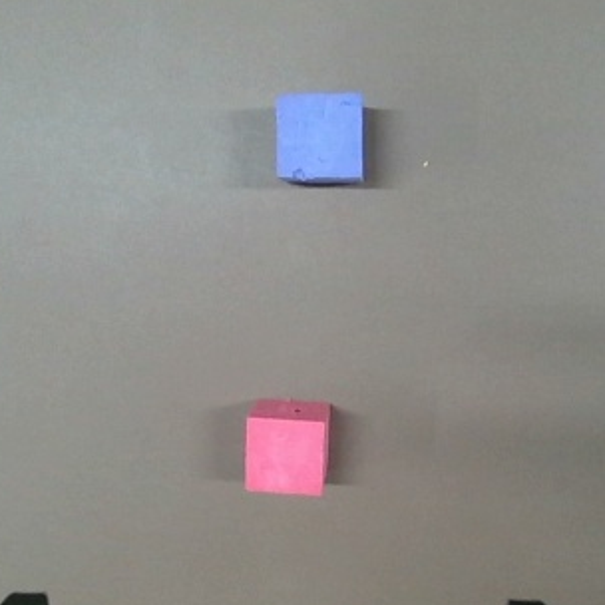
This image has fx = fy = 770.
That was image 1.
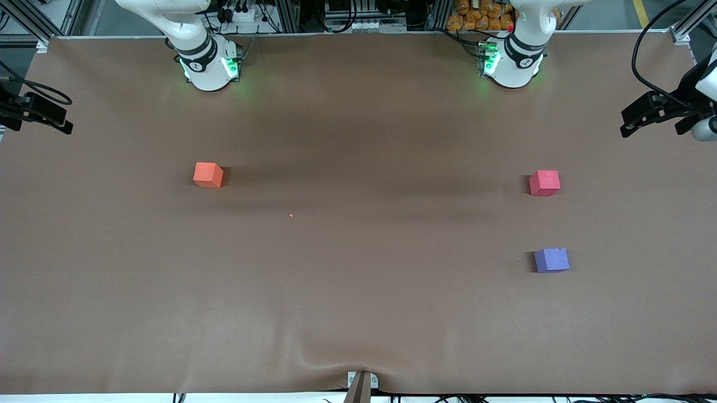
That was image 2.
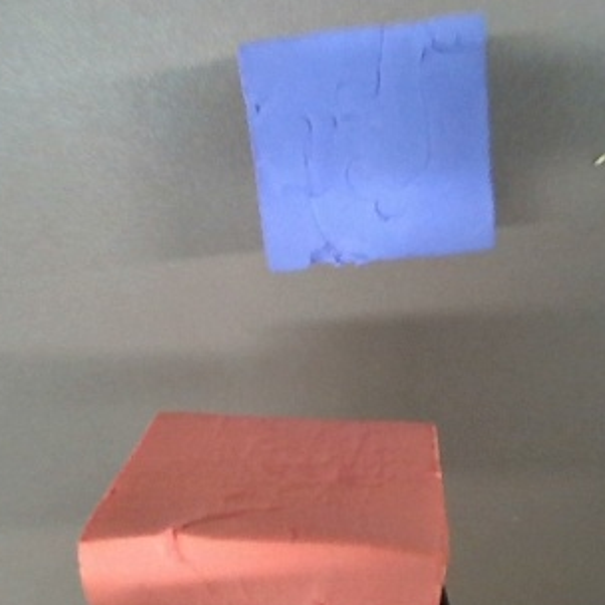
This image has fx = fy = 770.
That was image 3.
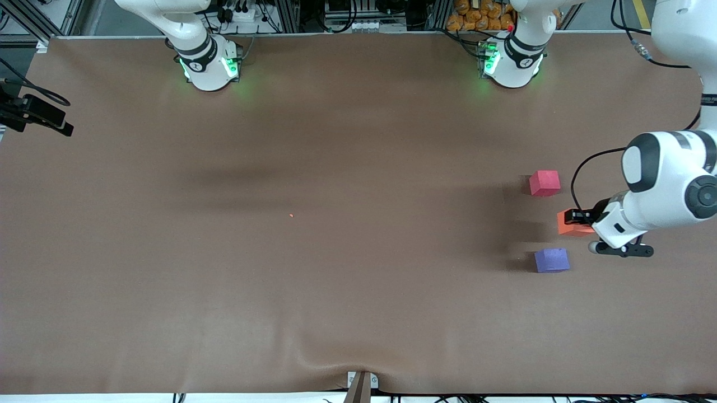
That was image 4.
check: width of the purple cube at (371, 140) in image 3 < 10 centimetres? yes
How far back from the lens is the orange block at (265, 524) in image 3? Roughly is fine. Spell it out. thirteen centimetres
